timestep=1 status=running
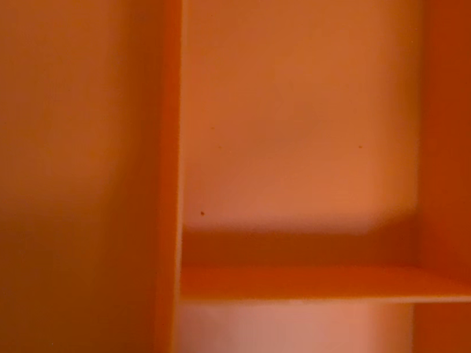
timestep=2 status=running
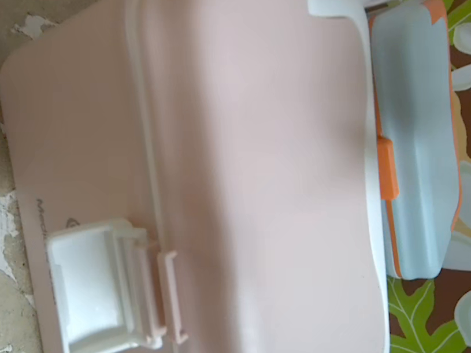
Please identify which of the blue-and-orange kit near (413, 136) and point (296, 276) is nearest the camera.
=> Point (296, 276)
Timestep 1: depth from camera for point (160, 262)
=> 10.3 centimetres
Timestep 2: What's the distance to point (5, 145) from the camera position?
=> 20.6 centimetres
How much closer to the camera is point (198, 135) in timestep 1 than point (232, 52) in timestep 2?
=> 2.2 centimetres
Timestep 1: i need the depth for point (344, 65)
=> 11.3 centimetres
